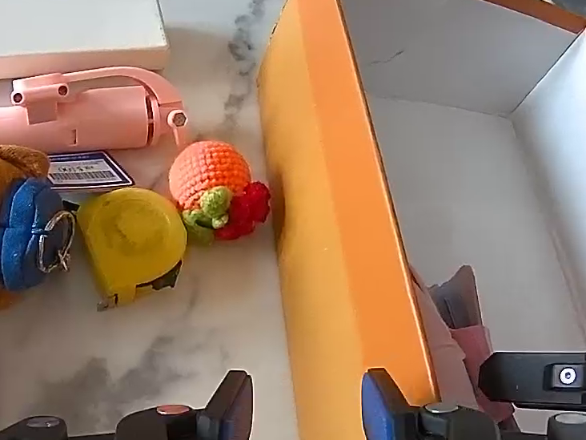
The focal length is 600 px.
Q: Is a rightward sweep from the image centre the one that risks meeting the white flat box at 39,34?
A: no
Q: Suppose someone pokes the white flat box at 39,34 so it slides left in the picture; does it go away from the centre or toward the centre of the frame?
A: away from the centre
